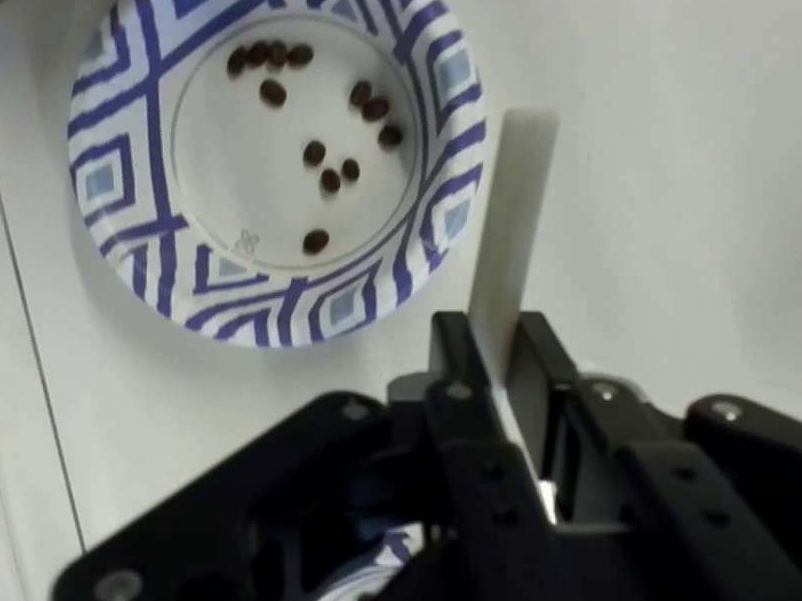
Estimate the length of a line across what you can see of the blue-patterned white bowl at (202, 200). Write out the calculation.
Physical size: about 14.9 cm
Edges: (97, 33), (452, 242)
Apparent size = sqrt((452 - 97)^2 + (242 - 33)^2) = 412 px
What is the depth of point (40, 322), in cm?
31.4
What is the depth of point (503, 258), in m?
0.163
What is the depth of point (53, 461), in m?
0.313
